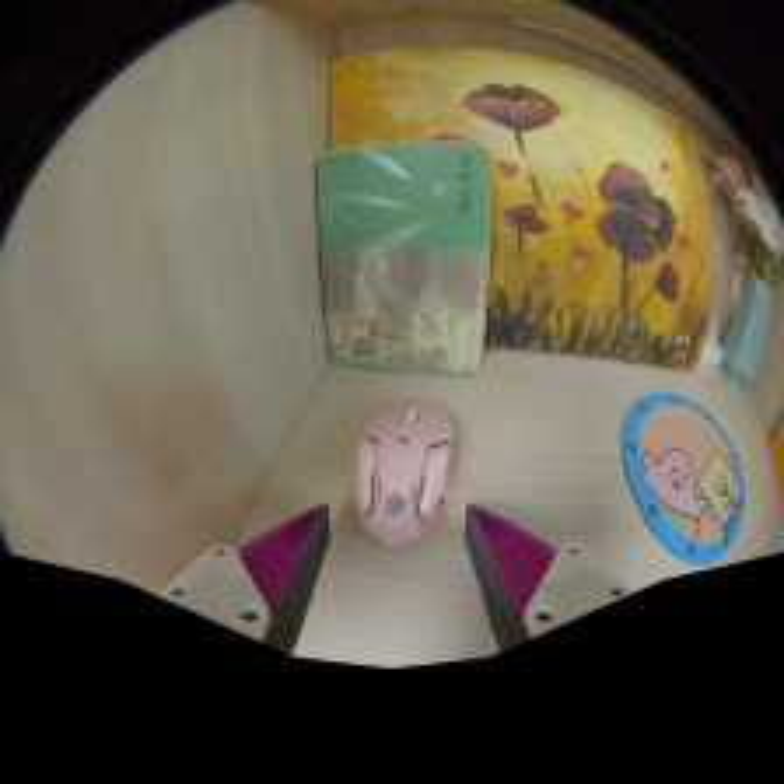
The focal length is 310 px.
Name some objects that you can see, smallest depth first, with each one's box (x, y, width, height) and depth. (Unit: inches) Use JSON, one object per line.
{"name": "pink computer mouse", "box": [354, 402, 101, 144], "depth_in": 7.2}
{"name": "green book", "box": [318, 144, 172, 230], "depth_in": 10.1}

